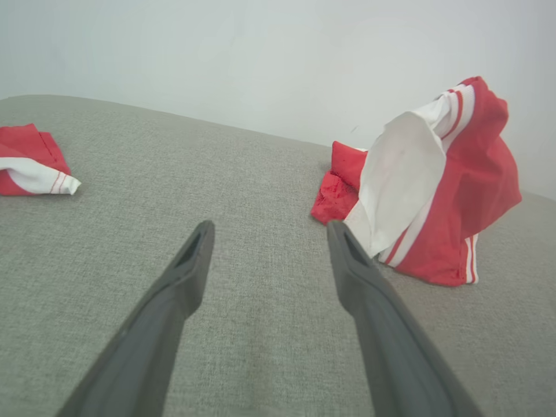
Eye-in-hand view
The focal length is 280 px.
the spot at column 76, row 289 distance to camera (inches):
6.7
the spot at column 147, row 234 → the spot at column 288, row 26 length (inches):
19.7
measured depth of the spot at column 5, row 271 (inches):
6.5
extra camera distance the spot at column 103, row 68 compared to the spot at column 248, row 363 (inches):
14.6
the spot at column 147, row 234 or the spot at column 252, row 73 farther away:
spot at column 252, row 73
